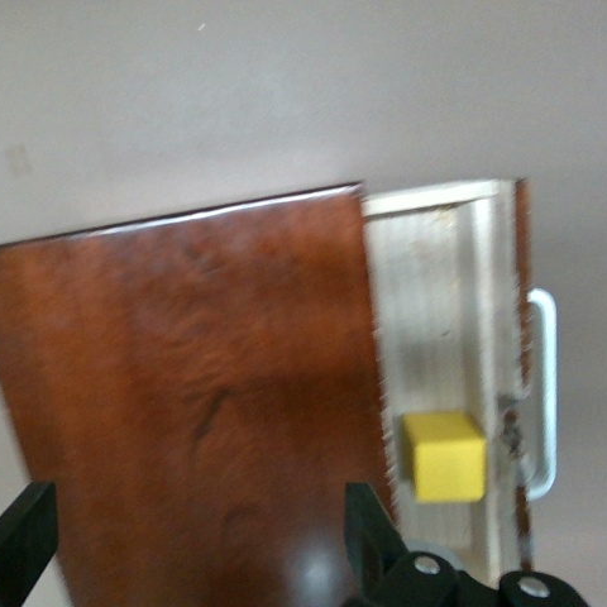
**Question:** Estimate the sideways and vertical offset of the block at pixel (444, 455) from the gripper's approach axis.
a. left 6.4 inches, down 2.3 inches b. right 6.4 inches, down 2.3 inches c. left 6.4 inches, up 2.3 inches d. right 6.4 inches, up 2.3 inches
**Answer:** b. right 6.4 inches, down 2.3 inches

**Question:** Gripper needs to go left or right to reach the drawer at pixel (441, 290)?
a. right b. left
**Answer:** a. right

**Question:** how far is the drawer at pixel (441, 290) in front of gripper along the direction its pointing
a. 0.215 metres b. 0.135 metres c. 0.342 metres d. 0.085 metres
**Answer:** a. 0.215 metres

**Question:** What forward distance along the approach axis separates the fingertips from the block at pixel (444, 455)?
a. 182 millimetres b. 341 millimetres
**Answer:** a. 182 millimetres

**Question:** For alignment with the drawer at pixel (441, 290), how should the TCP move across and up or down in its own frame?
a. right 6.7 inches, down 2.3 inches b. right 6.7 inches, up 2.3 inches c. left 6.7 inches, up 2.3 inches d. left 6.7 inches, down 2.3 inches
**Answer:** b. right 6.7 inches, up 2.3 inches

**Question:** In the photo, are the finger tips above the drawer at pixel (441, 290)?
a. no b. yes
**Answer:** a. no

